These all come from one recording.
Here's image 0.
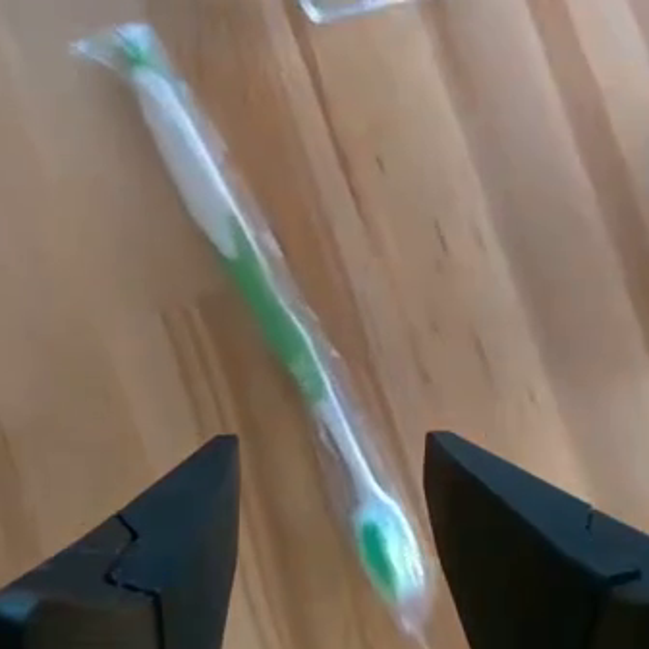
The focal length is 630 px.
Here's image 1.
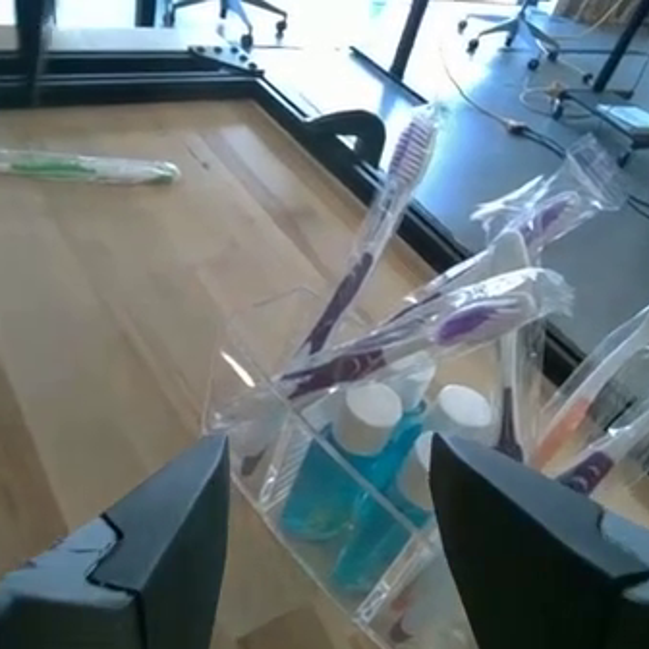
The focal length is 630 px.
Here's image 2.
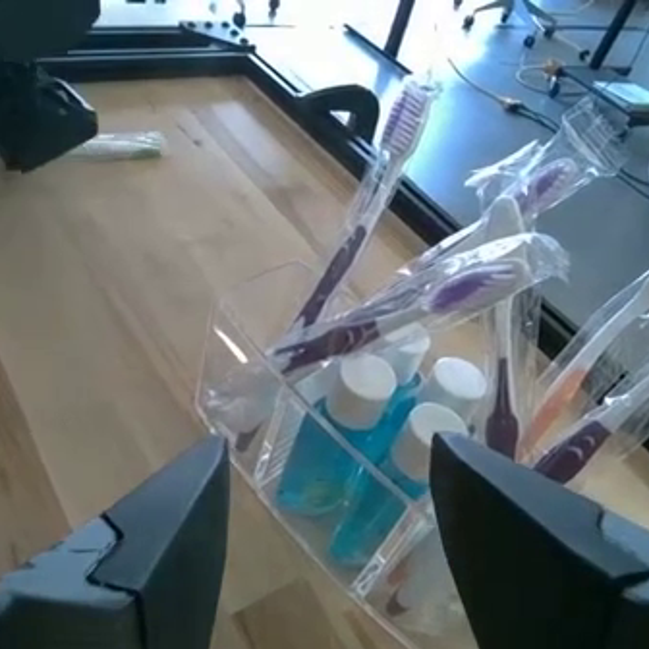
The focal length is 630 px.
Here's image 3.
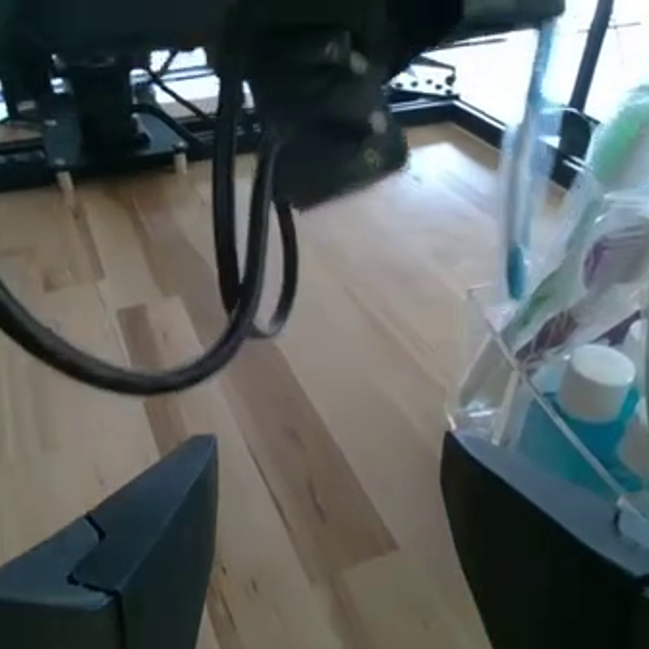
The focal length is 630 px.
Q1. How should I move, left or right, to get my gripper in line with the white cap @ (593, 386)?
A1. right

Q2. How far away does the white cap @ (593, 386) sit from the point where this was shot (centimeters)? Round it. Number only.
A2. 22

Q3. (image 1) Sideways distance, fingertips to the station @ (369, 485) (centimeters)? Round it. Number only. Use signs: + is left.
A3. -2

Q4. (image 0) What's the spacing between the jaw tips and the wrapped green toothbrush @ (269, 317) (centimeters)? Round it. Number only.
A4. 9

